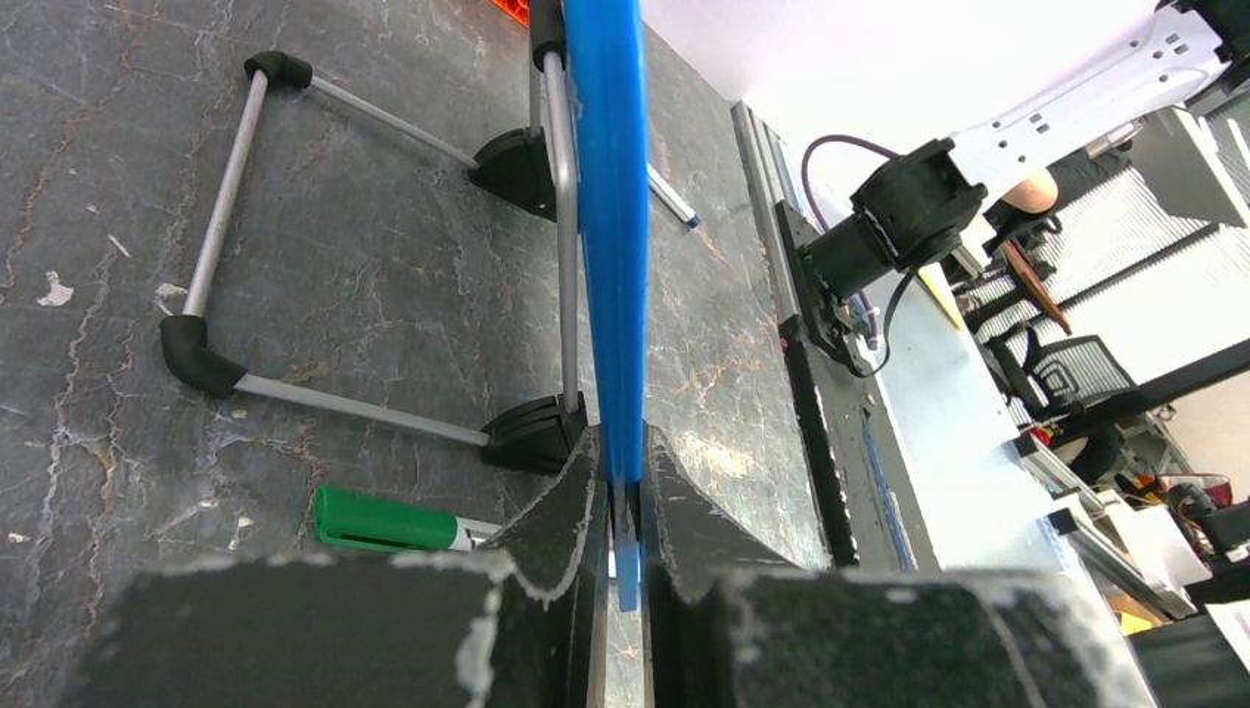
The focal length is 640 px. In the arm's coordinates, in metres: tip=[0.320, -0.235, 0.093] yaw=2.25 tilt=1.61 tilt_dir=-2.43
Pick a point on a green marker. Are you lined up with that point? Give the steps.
Green marker: at (361, 522)
Going straight down, the gripper lands at: (448, 564)
Gap right in the image ~ -0.033 m
Gap up in the image ~ -0.001 m
Image right, in the arm's axes = (cos(yaw), sin(yaw)) = (cos(2.25), sin(2.25)) = (-0.628, 0.778)
Image up, in the arm's axes = (-sin(yaw), cos(yaw)) = (-0.778, -0.628)
Move = gap right * image right + gap up * image up = -0.033 * (-0.628, 0.778) + (-0.001) * (-0.778, -0.628) = (0.022, -0.025) m
Goal = tip + move = (0.320, -0.235) + (0.022, -0.025) = (0.342, -0.260) m
Length of the move = sqrt(0.022**2 + (-0.025)**2) = 0.033 m
Lined up (within 0.02 m)? 0.033 >= 0.02, so no
